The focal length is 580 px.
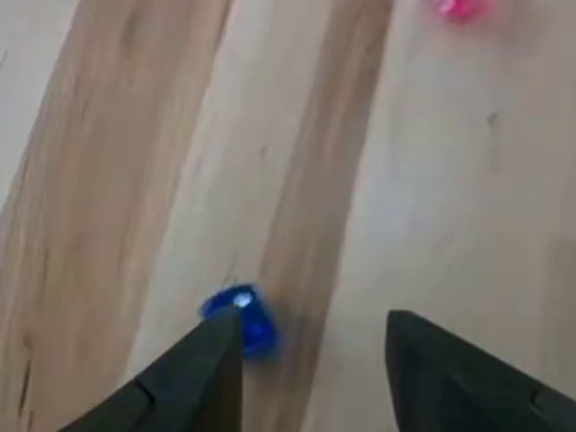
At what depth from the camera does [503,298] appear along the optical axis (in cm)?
13.9

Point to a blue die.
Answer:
(250, 319)

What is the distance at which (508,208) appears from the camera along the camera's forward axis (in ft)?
0.478

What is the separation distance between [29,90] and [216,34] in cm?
5.4

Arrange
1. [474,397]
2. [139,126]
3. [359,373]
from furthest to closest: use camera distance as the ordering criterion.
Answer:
[139,126]
[359,373]
[474,397]

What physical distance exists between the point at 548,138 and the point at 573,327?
47 mm

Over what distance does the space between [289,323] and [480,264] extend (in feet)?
0.158

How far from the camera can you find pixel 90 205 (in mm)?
150

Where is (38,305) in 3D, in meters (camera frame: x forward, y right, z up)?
(0.143, -0.063, -0.023)

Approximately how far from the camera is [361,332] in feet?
0.454

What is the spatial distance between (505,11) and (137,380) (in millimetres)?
140

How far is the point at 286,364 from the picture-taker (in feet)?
0.448

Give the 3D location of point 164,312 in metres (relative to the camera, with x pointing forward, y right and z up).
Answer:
(0.141, -0.031, -0.024)

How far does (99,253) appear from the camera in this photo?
5.75 inches

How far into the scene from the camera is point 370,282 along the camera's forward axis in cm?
14.2

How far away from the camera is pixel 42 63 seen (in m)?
0.163

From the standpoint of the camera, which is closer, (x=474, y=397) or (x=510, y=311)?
(x=474, y=397)

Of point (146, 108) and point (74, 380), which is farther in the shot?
point (146, 108)
